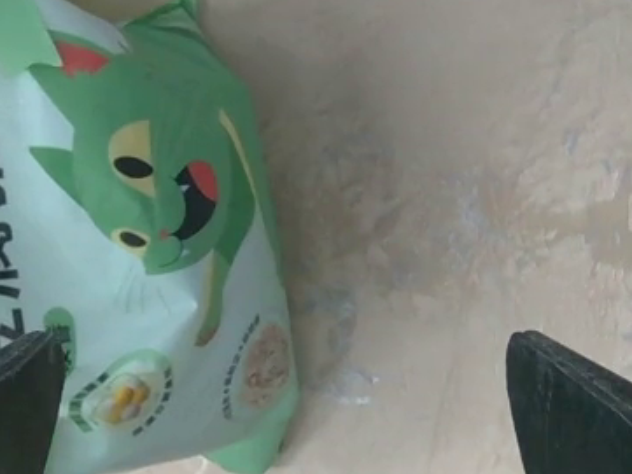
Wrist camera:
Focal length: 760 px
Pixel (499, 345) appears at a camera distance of 14 inches.
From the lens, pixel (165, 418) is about 11 inches away.
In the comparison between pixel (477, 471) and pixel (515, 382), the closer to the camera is pixel (515, 382).
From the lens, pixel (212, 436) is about 12 inches away.
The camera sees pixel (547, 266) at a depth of 13 inches.
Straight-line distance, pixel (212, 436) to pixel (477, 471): 5 inches.
